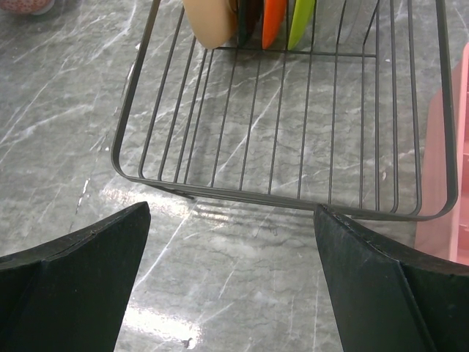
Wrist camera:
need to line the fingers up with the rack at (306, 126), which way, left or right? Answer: The answer is right.
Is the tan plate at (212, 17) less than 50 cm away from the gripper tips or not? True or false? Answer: True.
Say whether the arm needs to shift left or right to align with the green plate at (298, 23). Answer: It's right for the green plate at (298, 23).
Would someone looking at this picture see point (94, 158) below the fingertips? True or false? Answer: False.
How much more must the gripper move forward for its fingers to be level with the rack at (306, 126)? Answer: 18.1 cm ahead.
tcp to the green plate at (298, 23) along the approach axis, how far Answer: 22.6 cm in the pointing direction.
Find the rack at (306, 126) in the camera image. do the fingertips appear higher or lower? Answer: The fingertips are lower in the camera image.
